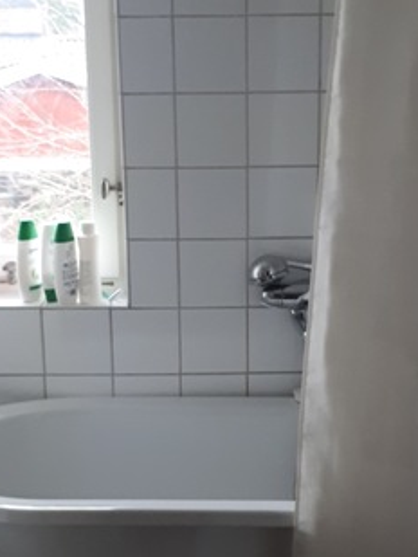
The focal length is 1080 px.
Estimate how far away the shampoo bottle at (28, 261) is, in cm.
239.5
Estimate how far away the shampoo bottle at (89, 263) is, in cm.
239.2
